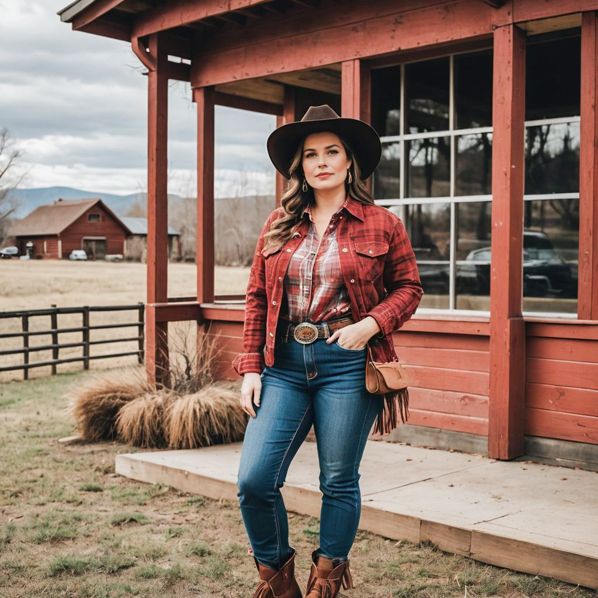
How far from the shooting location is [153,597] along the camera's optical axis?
142 inches

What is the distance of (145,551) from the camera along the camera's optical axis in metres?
4.20

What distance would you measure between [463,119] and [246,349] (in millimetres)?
5442

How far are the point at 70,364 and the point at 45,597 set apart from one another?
11366 millimetres

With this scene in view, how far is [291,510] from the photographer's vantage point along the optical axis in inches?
190

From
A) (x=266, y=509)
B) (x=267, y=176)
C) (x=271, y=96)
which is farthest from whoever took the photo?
(x=267, y=176)

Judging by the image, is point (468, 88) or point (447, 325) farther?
point (468, 88)

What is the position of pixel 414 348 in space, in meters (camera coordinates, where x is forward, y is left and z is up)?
(6.25, -0.93, -0.40)

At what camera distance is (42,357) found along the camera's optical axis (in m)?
16.3

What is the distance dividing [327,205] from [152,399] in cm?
413

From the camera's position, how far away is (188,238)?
6862 centimetres

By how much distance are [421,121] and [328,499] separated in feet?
18.5

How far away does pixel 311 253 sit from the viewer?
9.75 feet

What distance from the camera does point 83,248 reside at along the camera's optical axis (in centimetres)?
6281

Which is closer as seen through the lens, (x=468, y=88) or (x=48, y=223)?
(x=468, y=88)

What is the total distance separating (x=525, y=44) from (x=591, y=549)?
3.53 meters

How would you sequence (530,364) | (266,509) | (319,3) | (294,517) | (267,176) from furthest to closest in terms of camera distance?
(267,176) → (319,3) → (530,364) → (294,517) → (266,509)

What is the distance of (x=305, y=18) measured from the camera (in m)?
6.88

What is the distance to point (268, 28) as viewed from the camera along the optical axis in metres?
7.20

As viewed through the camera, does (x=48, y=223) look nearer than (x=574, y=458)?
No

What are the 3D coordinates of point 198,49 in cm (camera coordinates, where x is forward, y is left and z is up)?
(797, 103, 256)

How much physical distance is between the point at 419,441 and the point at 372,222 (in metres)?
3.55

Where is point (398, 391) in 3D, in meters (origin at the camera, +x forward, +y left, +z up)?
(2.93, -0.38, -0.35)
